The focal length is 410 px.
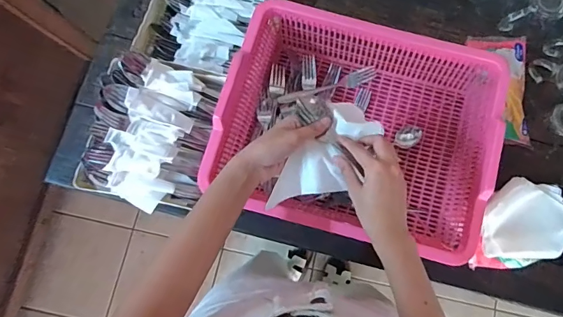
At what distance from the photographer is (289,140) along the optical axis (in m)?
0.489

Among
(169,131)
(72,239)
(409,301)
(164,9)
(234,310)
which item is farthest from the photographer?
(72,239)

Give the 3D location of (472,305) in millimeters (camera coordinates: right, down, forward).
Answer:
(587, 450, 1206)

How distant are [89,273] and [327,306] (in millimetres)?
1172

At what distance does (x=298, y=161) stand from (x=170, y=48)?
0.346 m

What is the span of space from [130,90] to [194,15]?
7.33 inches

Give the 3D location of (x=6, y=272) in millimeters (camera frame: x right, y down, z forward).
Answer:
(-694, 289, 1189)

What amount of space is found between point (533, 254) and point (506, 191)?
93 mm

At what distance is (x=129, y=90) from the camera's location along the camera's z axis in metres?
0.632

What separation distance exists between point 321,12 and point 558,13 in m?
0.385

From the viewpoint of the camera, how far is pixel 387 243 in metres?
0.435

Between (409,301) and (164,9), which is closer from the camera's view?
(409,301)

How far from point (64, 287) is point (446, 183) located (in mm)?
1219

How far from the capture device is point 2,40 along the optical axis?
99.1 centimetres

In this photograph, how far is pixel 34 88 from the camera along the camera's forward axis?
111.0 centimetres

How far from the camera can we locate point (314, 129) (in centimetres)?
51.1

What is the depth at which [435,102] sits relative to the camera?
25.96 inches

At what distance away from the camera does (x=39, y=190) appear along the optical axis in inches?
47.46

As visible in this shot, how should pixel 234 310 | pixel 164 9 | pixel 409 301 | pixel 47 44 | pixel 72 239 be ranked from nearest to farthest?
pixel 409 301
pixel 234 310
pixel 164 9
pixel 47 44
pixel 72 239

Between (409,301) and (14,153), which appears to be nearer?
(409,301)

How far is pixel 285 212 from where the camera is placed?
554 millimetres

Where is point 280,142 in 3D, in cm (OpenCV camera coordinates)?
(0.2, -1.9, 48.7)
